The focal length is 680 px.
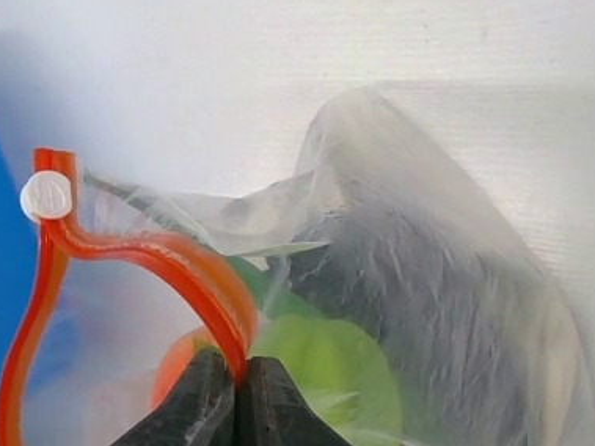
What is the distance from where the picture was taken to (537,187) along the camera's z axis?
363 mm

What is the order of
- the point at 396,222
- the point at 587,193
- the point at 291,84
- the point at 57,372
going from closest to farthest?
the point at 587,193 → the point at 396,222 → the point at 291,84 → the point at 57,372

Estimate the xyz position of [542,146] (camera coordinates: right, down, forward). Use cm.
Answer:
(12.6, -3.9, 36.5)

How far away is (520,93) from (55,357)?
0.335 m

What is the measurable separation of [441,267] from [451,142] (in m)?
0.069

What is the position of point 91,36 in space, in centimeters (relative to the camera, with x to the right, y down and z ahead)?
(-14.4, -12.9, 47.5)

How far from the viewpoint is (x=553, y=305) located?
35.1 cm

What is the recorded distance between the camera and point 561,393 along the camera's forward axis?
1.127ft

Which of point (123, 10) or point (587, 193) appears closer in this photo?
point (587, 193)

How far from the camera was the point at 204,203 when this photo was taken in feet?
1.400

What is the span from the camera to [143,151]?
449 millimetres

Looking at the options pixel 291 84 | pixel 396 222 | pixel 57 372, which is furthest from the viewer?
pixel 57 372

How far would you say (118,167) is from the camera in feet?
1.490

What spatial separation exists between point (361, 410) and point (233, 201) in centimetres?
15.3

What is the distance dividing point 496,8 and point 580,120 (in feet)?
0.249

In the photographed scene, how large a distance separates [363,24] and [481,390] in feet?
0.711

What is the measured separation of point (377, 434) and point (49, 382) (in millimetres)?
238

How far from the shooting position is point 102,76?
0.468 meters

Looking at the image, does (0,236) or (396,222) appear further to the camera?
(0,236)

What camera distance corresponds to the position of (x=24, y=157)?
0.484m

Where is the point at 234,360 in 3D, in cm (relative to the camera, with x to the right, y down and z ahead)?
(-1.2, 2.7, 13.1)

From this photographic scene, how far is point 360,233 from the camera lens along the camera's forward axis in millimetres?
385

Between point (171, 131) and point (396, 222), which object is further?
point (171, 131)
